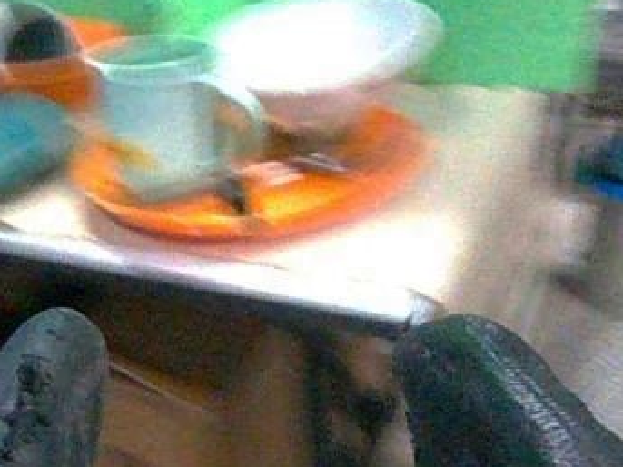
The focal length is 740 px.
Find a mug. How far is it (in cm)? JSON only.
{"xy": [162, 97], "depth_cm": 42.2}
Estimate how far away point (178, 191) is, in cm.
43.7
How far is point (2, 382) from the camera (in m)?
0.075
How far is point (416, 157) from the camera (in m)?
0.452
